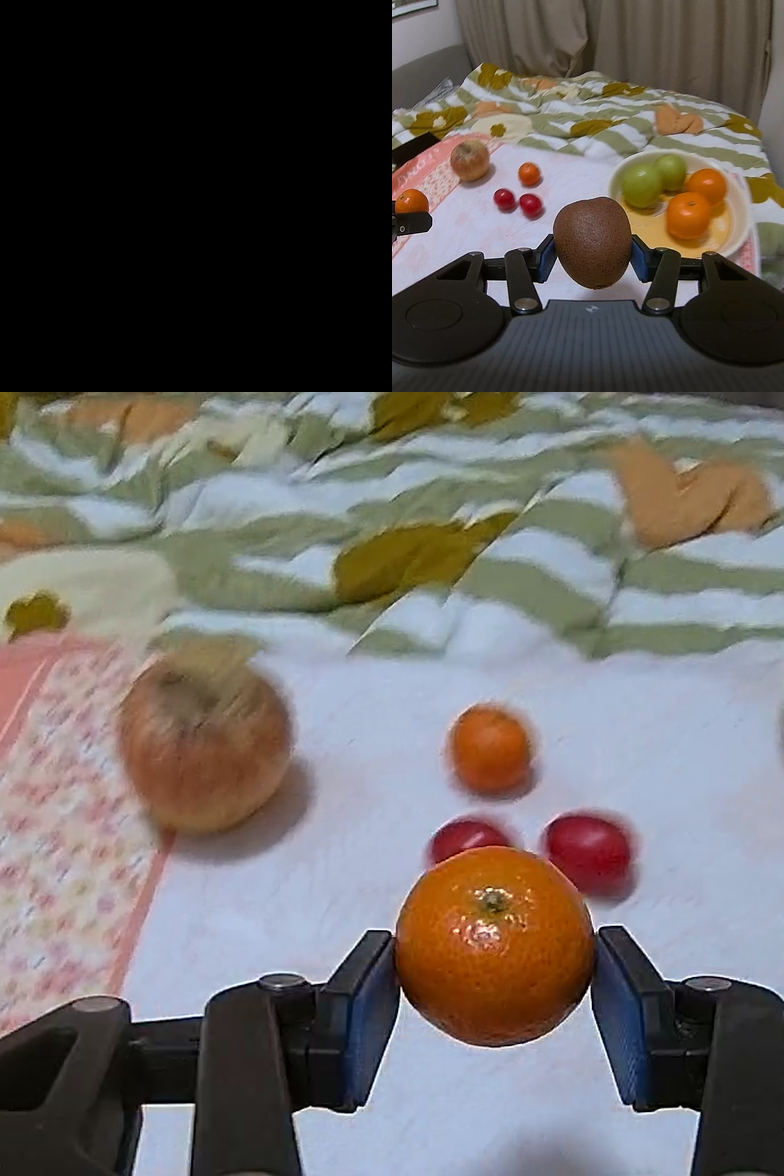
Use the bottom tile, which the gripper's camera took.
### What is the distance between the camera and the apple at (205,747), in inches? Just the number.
11.6

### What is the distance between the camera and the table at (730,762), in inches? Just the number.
14.7

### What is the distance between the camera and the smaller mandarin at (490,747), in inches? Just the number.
13.5

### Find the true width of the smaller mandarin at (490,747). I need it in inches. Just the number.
1.5

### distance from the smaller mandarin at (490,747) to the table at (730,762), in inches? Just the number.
4.4

